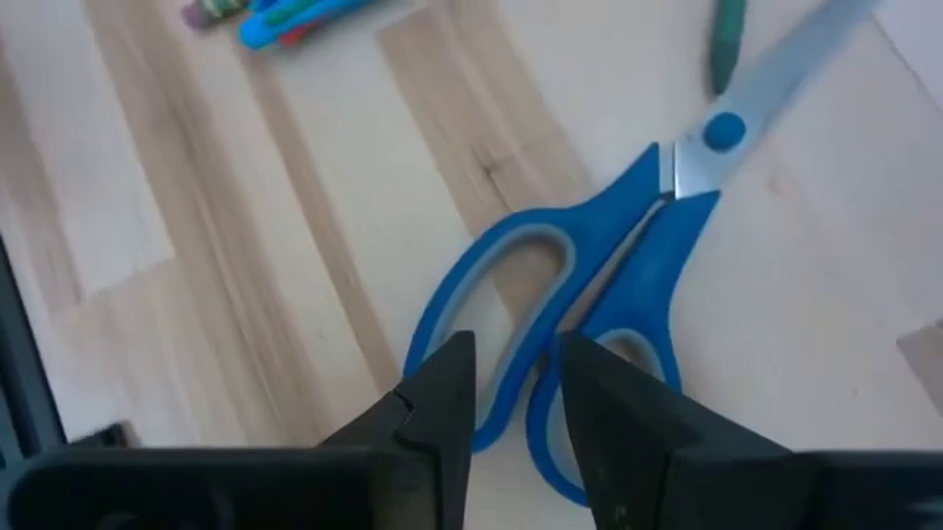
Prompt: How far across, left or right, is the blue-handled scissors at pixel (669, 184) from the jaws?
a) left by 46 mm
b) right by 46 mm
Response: b) right by 46 mm

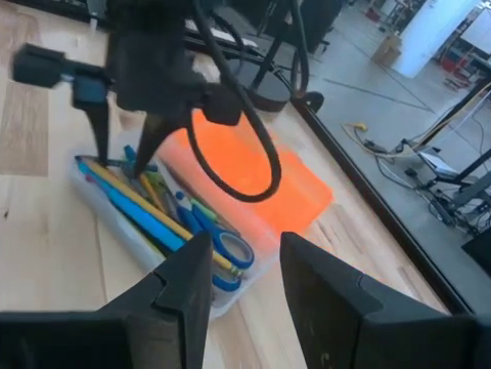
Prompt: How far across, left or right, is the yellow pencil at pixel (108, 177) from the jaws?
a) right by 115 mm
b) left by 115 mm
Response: b) left by 115 mm

